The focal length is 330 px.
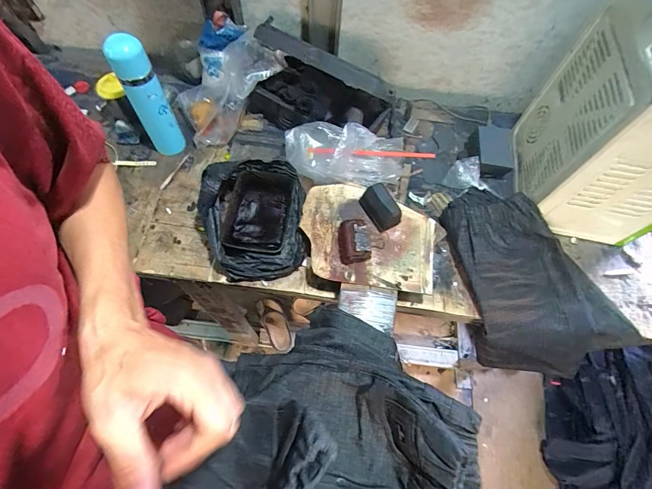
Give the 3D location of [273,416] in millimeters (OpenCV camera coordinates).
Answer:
(-59, 196, 379)

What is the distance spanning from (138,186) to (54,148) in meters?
0.45

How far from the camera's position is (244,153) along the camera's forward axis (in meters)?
0.74

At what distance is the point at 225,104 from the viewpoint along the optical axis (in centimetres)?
68.9

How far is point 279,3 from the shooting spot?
73.6cm

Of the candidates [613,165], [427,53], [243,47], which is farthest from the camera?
[427,53]

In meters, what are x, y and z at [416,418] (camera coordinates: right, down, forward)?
(0.105, 0.202, 0.387)

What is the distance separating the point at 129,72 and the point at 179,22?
0.33 m

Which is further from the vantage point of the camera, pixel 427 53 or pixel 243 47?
pixel 427 53

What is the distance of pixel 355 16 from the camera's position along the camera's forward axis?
0.76m

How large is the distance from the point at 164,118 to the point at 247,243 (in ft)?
0.98

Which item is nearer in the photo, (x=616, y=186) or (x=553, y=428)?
(x=616, y=186)

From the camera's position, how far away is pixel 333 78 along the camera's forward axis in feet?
2.12

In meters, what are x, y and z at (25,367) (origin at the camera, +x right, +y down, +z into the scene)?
(-0.203, 0.083, 0.224)

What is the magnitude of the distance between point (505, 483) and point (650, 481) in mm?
430

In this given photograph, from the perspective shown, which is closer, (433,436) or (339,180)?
(433,436)

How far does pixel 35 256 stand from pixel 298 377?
1.121 ft

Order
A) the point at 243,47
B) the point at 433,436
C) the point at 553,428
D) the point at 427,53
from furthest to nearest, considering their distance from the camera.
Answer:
the point at 553,428
the point at 427,53
the point at 243,47
the point at 433,436

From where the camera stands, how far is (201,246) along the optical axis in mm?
651

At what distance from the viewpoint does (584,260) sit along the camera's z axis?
2.237ft

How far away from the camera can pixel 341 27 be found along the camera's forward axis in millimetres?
798

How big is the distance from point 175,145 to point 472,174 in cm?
63.7

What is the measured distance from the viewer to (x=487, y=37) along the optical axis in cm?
76.6
